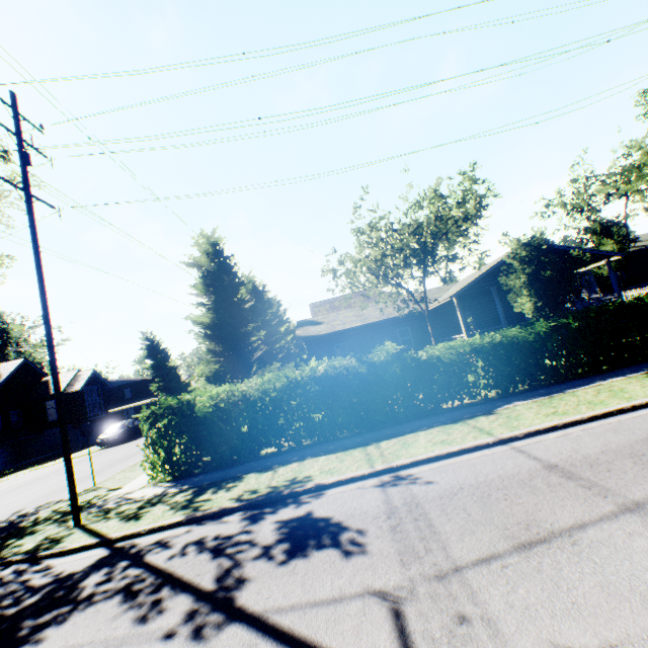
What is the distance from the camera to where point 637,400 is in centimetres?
698

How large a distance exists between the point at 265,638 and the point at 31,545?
24.6 feet

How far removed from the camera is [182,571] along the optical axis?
16.0 ft

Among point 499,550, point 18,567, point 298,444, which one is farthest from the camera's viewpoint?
point 298,444

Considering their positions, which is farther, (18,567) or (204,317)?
(204,317)

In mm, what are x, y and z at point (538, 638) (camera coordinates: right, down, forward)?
(1700, 2496, 2572)

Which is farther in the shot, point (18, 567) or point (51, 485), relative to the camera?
point (51, 485)

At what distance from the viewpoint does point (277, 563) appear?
14.6 ft

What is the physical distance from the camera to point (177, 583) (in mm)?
4574

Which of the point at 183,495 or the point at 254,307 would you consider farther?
the point at 254,307

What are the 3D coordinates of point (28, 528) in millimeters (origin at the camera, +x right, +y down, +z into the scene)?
(-7942, 5490, 8719)

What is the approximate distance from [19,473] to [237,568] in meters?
28.6

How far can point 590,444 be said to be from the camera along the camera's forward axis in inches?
224

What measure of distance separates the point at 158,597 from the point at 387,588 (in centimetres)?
314

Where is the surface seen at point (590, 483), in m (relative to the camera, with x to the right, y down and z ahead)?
(3.72, 2.22, 4.52)

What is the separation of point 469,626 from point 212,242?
58.5ft

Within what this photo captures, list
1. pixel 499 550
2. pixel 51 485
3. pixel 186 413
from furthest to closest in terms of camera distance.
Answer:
1. pixel 51 485
2. pixel 186 413
3. pixel 499 550

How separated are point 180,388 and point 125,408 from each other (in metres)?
8.63

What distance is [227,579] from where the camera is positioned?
438 centimetres

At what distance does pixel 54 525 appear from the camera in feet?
27.3

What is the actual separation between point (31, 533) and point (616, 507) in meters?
12.1

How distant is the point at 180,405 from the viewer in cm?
1058

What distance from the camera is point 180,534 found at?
623 cm
